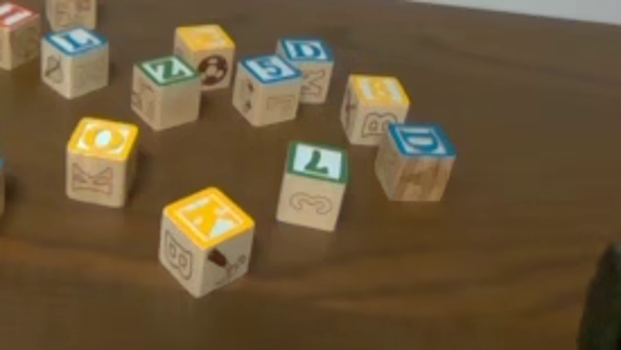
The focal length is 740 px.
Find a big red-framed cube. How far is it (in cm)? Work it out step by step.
Position in the image: (5, 25)
Edge pixels: (7, 3), (7, 68)
Size in the image = 68 - 3 = 65 px
Real size ≈ 4.2 cm
Depth = focal length · real size / size in the image = 740 · 4.2 / 65 = 47.8 cm
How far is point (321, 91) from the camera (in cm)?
45.5
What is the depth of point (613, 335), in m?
0.090
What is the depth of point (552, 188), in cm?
41.3
